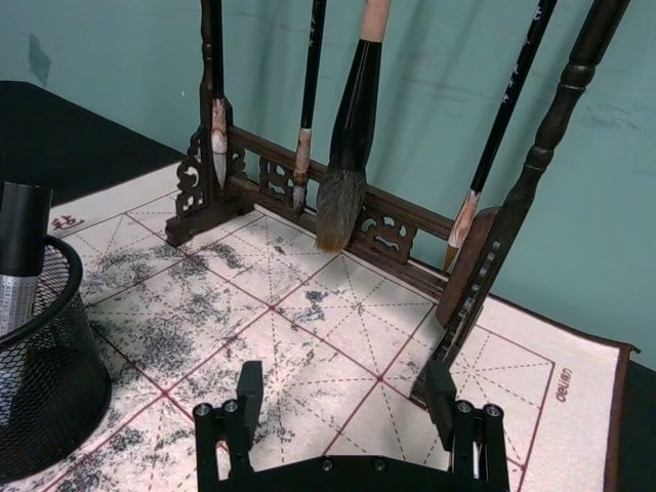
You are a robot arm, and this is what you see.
Prompt: How far is the holder located at [57, 379] located from pixel [187, 327]? Give it in centimeters. Reply in plain English.
Response: The distance is about 10.4 cm.

Prompt: In this picture, how far from the camera is pixel [547, 230]? Give it in centimeters. Reply in plain English.
Response: The depth is 31.4 cm.

Prompt: Find the depth of the holder located at [57, 379]. Give it in centimeters. Reply in plain English.
Response: 18.5 cm or so.

Prompt: distance camera pixel [187, 327]
Give it in centimeters. Reply in plain English.
Response: Around 28.6 cm.

Prompt: Estimate depth: pixel [525, 360]. Give it in centimeters. Reply in plain English.
Response: It's roughly 29.7 cm from the lens.

Prompt: Is pixel [363, 73] farther from the camera than pixel [345, 359]? Yes or no?
Response: no

